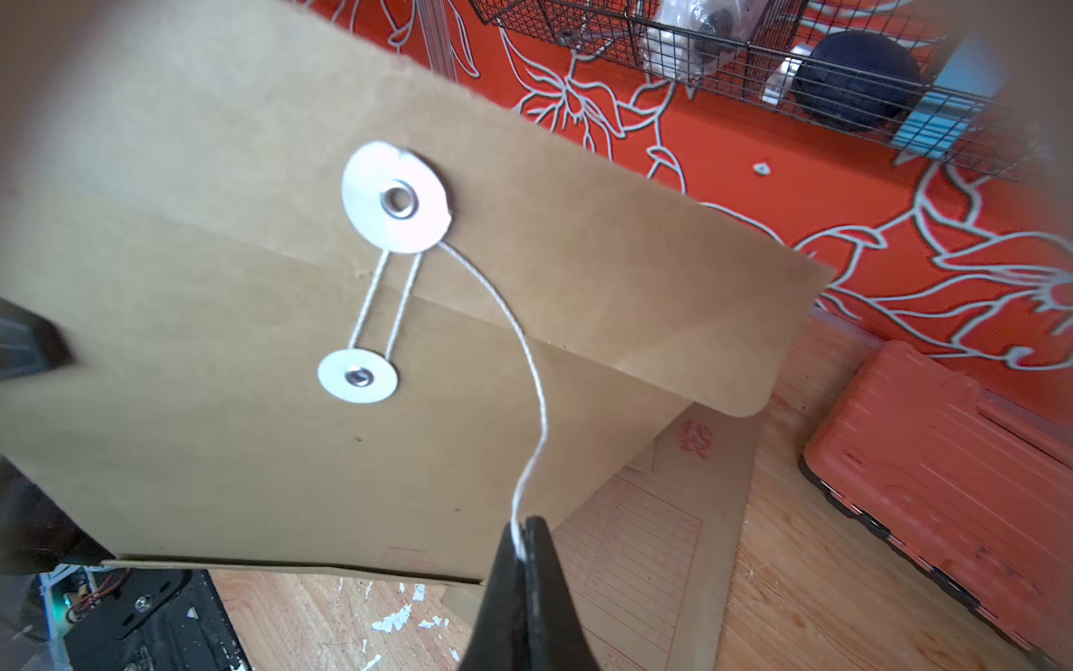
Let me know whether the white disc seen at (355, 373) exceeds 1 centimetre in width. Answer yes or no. yes
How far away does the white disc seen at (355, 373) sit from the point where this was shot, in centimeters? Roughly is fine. 11 centimetres
